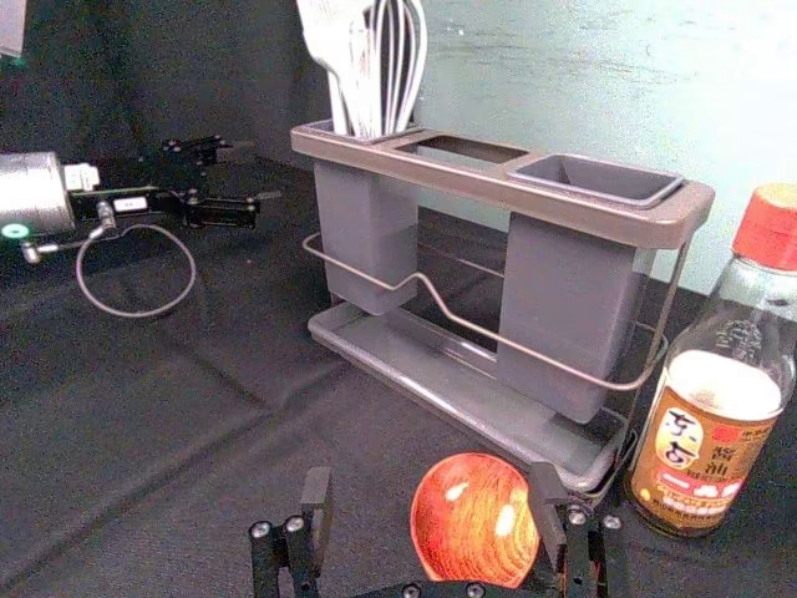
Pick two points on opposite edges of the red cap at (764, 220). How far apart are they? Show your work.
Real size ≈ 3.0 cm
Edge pixels: (764, 185), (764, 265)
Size in the image = 265 - 185 = 80 px
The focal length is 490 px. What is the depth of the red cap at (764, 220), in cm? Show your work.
Depth = focal length × real size / size in the image = 490 × 3.0 / 80 = 18.4 cm
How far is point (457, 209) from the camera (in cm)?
95.7
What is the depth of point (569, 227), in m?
0.203
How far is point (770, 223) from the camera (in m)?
0.172
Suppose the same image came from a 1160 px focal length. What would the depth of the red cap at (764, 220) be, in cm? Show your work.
Depth = focal length × real size / size in the image = 1160 × 3.0 / 80 = 43.5 cm
